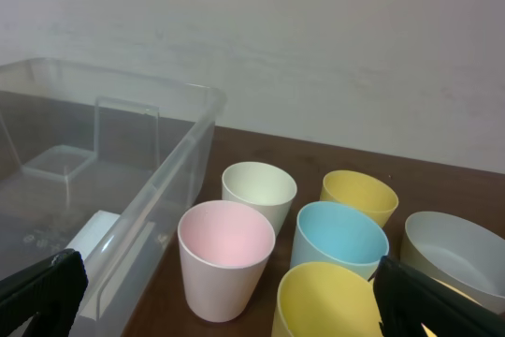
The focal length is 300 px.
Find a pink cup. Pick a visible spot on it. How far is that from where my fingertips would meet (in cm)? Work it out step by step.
Where the fingertips would meet: pixel (224, 278), depth ~ 9.5 cm
Pink cup: pixel (226, 238), depth ~ 28.3 cm
Forward = object depth - fingertip depth = 28.3 - 9.5 = 18.8 cm
Right of the fingertips ~ 0.1 cm
Down from the fingertips ~ 3.1 cm
Distance = sqrt(forward**2 + right**2 + down**2) = sqrt(18.8**2 + 0.1**2 + 3.1**2) = 19.1 cm
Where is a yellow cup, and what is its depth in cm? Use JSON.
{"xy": [352, 188], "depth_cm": 35.1}
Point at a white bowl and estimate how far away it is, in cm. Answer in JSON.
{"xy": [451, 248], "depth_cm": 36.6}
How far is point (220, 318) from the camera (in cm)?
25.9
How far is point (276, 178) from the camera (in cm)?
33.5
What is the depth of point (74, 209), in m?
0.357
